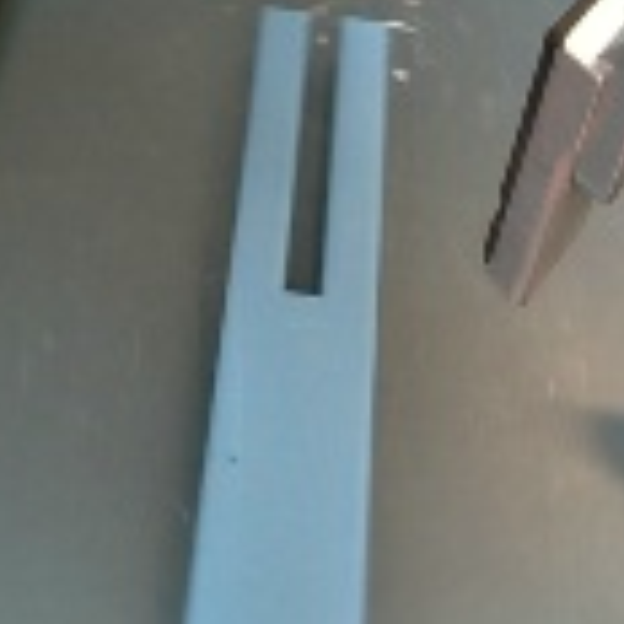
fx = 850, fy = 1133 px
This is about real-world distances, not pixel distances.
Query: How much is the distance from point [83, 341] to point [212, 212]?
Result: About 0.047 m.
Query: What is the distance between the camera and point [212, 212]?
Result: About 0.246 m.
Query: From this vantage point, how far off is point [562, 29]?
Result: About 0.105 m.
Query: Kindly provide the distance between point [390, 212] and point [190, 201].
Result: About 0.059 m.
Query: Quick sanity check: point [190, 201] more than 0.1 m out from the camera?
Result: Yes.
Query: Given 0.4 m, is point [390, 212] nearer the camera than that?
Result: Yes.
